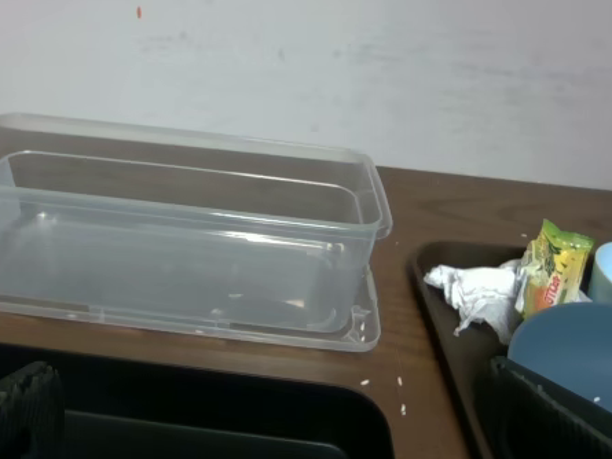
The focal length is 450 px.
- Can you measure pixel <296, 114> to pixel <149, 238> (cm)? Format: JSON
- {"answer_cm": 35.3}
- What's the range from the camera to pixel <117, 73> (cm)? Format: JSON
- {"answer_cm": 55.6}
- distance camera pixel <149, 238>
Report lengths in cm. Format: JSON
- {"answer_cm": 28.9}
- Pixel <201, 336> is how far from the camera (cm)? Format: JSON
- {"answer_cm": 32.0}
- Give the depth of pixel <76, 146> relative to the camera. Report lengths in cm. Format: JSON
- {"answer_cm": 37.9}
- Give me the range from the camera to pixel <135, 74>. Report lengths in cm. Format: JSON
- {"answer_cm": 55.7}
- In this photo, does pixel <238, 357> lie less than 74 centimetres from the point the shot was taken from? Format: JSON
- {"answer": true}
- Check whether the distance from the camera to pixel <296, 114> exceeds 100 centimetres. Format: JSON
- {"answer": false}
